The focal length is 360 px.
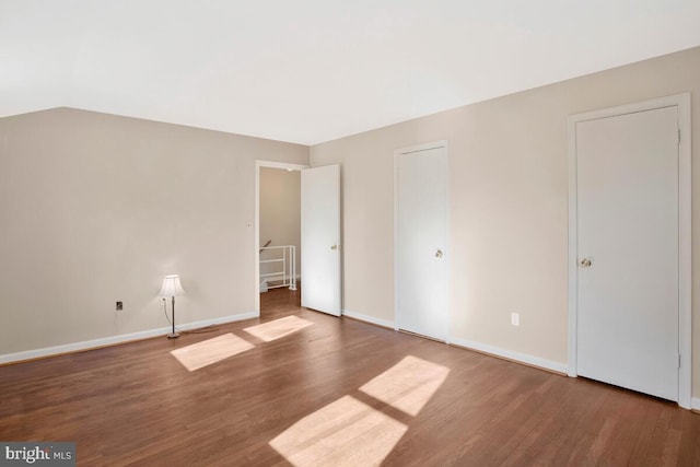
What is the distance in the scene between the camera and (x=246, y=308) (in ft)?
15.9

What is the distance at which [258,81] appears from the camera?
2.91m

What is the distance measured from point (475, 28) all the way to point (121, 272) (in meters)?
4.01

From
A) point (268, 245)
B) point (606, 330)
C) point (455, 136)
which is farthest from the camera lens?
point (268, 245)

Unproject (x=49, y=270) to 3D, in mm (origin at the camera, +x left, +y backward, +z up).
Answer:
(2902, -3457, -359)

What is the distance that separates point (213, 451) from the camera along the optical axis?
79.0 inches

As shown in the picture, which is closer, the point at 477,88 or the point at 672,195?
the point at 672,195

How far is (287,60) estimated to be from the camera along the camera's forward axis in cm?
253

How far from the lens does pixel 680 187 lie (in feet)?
8.04

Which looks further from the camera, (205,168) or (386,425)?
(205,168)

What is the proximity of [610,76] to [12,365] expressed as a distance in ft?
18.5

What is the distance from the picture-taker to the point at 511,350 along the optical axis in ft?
10.9

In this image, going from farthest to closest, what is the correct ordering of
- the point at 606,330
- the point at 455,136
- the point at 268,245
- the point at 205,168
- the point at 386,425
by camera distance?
the point at 268,245
the point at 205,168
the point at 455,136
the point at 606,330
the point at 386,425

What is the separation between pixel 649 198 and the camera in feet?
8.44

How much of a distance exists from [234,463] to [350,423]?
2.38 feet

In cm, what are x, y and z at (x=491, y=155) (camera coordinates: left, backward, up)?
(-136, -342, 74)

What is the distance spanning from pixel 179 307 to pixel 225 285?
1.96ft

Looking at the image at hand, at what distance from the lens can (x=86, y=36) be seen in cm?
206

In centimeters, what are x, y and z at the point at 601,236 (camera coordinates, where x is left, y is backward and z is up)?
(-196, -279, -3)

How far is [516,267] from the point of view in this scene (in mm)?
3271

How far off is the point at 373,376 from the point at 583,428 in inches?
57.8

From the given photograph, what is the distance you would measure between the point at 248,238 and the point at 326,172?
1.42 metres

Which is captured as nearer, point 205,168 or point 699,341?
point 699,341
